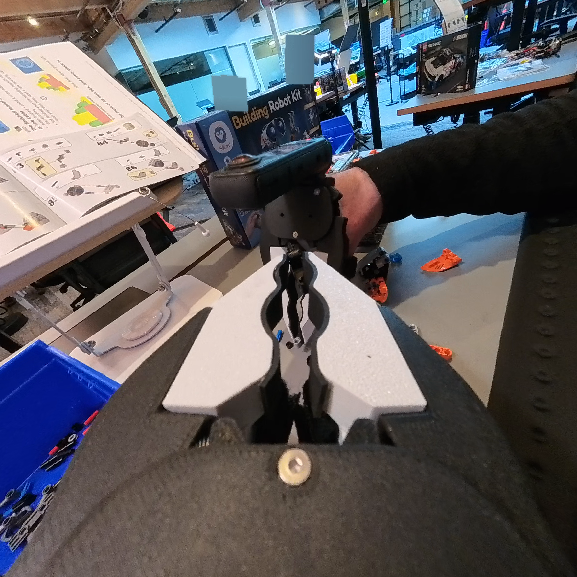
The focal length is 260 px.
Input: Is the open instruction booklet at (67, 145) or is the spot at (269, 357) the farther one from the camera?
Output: I'd go with the open instruction booklet at (67, 145).
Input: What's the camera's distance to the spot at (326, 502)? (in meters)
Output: Its depth is about 0.045 m.
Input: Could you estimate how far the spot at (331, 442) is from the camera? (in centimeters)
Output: Depth: 20.8 cm.
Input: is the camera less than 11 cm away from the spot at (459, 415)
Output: yes
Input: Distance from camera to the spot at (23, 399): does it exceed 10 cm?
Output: yes
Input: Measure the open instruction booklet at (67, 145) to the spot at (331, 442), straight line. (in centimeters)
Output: Around 44.8 cm, point to point.
